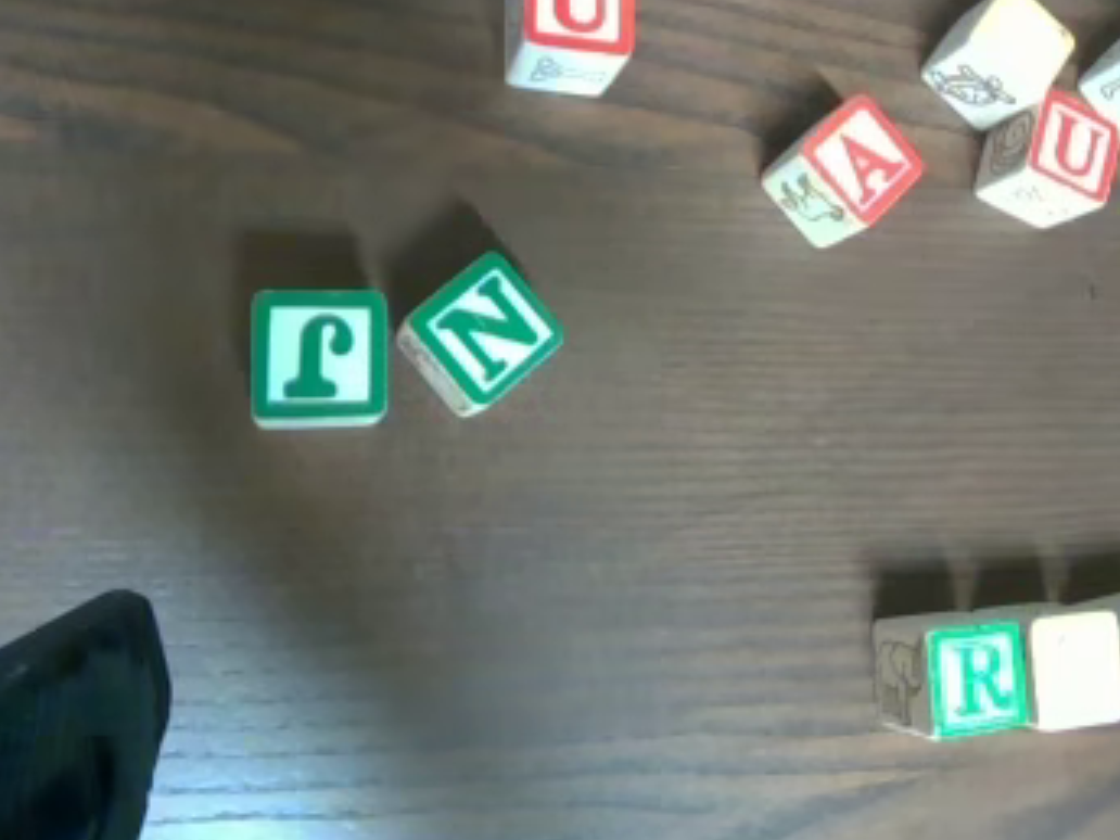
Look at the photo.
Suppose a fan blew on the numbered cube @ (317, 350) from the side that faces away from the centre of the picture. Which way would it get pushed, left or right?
right
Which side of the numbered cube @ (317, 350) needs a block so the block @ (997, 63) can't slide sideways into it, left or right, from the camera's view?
right
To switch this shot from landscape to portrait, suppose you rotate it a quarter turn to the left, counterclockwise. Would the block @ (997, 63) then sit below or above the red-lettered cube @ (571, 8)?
above
